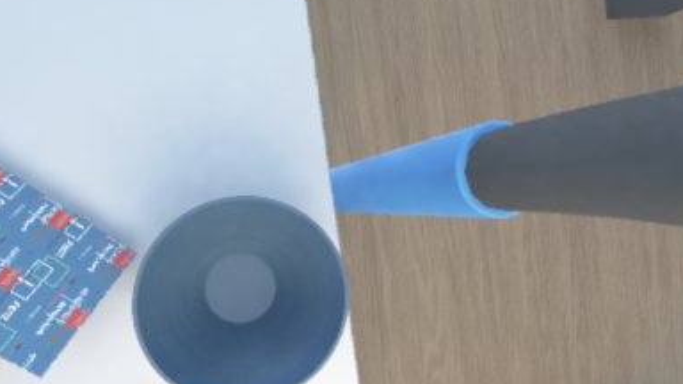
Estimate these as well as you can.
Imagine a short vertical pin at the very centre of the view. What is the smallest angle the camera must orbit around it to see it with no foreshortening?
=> 75 deg
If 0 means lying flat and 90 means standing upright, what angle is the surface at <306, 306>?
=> 52 deg
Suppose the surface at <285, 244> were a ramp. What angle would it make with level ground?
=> 52 deg
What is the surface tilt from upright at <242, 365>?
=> 37 deg
